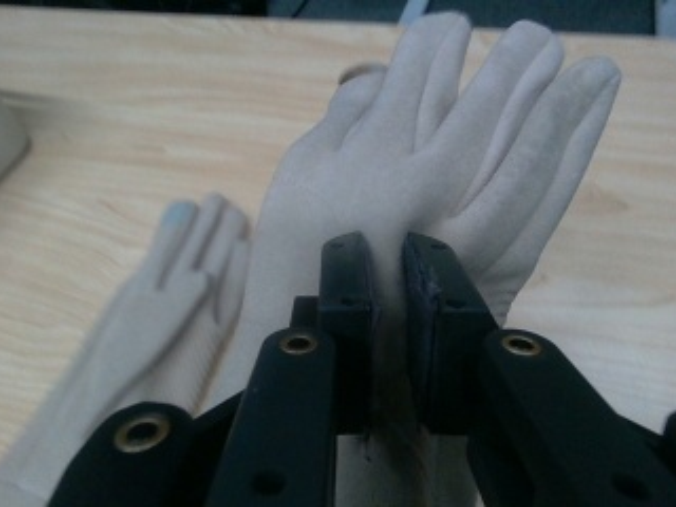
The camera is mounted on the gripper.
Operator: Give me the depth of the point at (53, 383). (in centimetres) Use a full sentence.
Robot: From the viewpoint of this photo, the point at (53, 383) is 25.6 centimeters away.
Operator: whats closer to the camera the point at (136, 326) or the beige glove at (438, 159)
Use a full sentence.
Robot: From the camera's viewpoint, the closer of the point at (136, 326) and the beige glove at (438, 159) is the beige glove at (438, 159).
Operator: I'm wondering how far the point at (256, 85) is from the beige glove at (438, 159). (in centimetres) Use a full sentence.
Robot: In the real scene, the beige glove at (438, 159) and the point at (256, 85) are separated by 33.3 centimeters, point to point.
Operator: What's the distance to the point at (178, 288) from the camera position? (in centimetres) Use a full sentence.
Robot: The range from the camera to the point at (178, 288) is 25.7 centimeters.
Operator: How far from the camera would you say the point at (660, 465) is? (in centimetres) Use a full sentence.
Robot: The camera is separated from the point at (660, 465) by 4.8 centimeters.
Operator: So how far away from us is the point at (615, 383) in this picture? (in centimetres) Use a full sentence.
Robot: Measured from the camera, the point at (615, 383) is 22.4 centimeters away.
